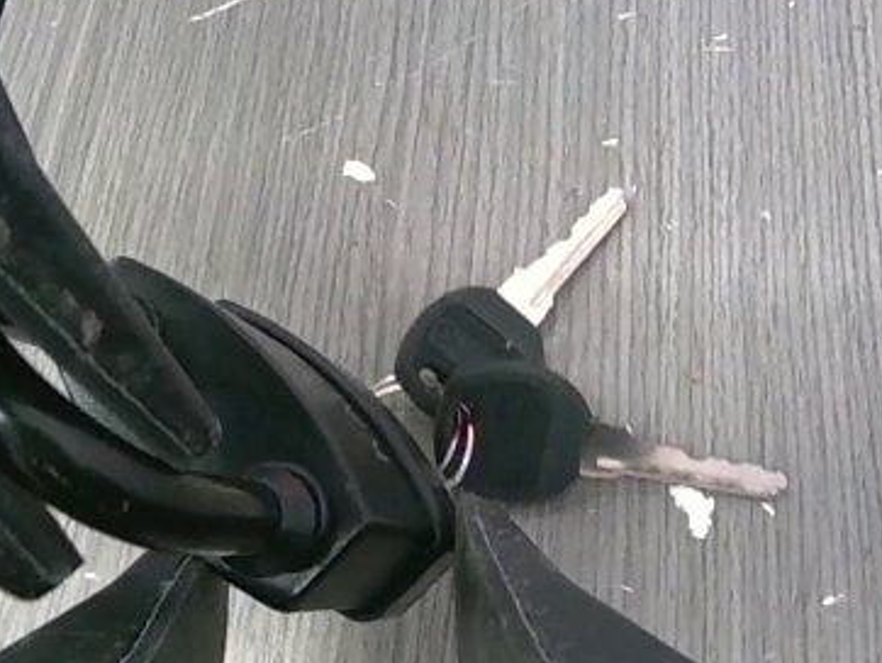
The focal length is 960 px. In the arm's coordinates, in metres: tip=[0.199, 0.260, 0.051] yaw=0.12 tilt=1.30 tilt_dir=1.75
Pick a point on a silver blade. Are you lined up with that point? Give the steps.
Silver blade: pixel (615, 457)
Spot straight below the gripper: (340, 520)
Error right in the picture ≈ 0.045 m
Error up in the picture ≈ 0.022 m
Picture right, in the arm's axes = (cos(yaw), sin(yaw)) = (cos(0.12), sin(0.12)) = (0.993, 0.120)
Picture up, in the arm's axes = (-sin(yaw), cos(yaw)) = (-0.120, 0.993)
Move = error right × picture right + error up × picture up = 0.045 × (0.993, 0.120) + 0.022 × (-0.120, 0.993) = (0.042, 0.027) m
Target = tip + move = (0.199, 0.260) + (0.042, 0.027) = (0.241, 0.287) m
Length of the move = √(0.042² + 0.027²) = 0.050 m
Lined up (within 0.02 m)? 0.050 ≥ 0.02, so no
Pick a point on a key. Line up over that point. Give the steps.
Key: pixel (517, 432)
Spot straight below the gripper: (340, 520)
Error right in the picture ≈ 0.027 m
Error up in the picture ≈ 0.022 m
Picture right, in the arm's axes = (cos(yaw), sin(yaw)) = (cos(0.12), sin(0.12)) = (0.993, 0.120)
Picture up, in the arm's axes = (-sin(yaw), cos(yaw)) = (-0.120, 0.993)
Move = error right × picture right + error up × picture up = 0.027 × (0.993, 0.120) + 0.022 × (-0.120, 0.993) = (0.024, 0.025) m
Target = tip + move = (0.199, 0.260) + (0.024, 0.025) = (0.223, 0.285) m
Length of the move = √(0.024² + 0.025²) = 0.035 m
Lined up to begin with (within 0.02 m)? 0.035 ≥ 0.02, so no
